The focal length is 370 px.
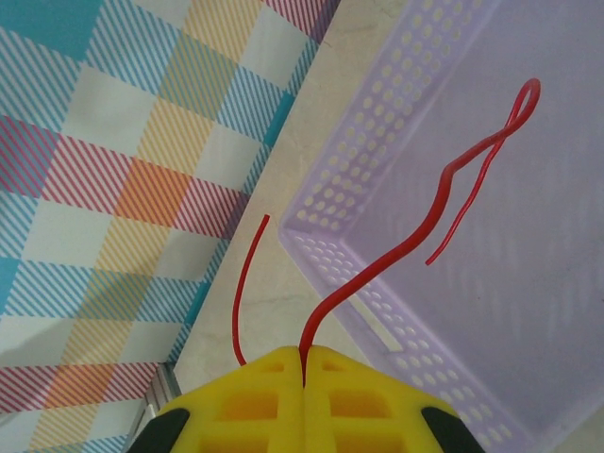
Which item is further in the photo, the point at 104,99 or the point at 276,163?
the point at 276,163

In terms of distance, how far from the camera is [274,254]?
0.490 metres

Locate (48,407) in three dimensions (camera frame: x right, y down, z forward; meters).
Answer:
(-0.400, 0.289, 0.591)

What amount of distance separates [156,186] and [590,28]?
0.501m

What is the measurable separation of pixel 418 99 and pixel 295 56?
0.939 ft

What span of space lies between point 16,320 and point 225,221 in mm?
322

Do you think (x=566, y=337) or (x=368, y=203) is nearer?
(x=566, y=337)

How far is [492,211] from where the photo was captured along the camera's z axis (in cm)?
29.0

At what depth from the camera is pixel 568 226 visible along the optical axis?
25.0cm

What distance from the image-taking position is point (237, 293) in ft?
1.699

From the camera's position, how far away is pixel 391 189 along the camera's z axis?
0.367 m

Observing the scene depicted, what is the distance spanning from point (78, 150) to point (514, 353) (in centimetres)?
50.8

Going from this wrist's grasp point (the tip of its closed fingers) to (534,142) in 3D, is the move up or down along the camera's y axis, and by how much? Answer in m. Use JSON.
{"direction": "up", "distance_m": 0.100}

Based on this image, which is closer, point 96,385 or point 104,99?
point 104,99

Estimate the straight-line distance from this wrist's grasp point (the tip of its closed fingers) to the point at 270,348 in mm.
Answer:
382

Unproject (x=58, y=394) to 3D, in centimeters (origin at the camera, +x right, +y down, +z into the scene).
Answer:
(-38.4, 26.7, 58.9)

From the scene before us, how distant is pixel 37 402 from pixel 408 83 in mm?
692

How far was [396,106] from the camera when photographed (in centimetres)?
33.8

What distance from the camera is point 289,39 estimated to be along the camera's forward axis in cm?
54.9

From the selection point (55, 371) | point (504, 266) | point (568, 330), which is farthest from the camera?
point (55, 371)

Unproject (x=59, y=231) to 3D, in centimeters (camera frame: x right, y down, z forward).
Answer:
(-31.6, 0.5, 48.9)

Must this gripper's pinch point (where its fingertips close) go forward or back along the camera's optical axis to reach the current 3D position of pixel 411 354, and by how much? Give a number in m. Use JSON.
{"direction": "forward", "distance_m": 0.173}

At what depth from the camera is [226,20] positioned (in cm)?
49.1

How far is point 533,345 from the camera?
0.820 feet

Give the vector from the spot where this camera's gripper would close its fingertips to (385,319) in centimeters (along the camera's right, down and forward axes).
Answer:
(6.9, 3.8, 20.2)

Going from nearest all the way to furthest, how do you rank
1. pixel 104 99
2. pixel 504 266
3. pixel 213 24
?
pixel 504 266, pixel 104 99, pixel 213 24

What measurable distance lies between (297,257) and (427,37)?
8.60 inches
